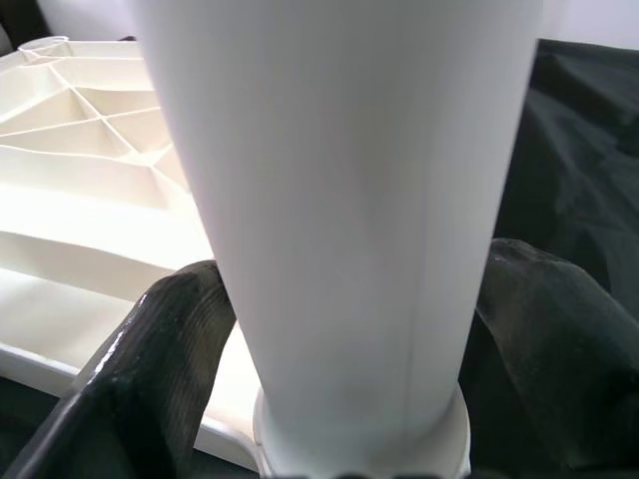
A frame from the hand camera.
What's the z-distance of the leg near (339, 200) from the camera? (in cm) From where the picture was taken, the leg near (339, 200) is about 5 centimeters away.
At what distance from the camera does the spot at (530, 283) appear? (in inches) From the viewpoint of this photo, the spot at (530, 283) is 3 inches away.
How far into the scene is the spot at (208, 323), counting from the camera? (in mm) From the viewpoint of this photo, the spot at (208, 323) is 73 millimeters away.
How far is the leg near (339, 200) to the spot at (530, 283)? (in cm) The direct distance between the leg near (339, 200) and the spot at (530, 283) works out to 4 centimeters.
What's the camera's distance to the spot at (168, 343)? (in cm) The spot at (168, 343) appears at a camera distance of 6 centimeters.
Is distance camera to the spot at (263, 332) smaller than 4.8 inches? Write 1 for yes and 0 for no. 1
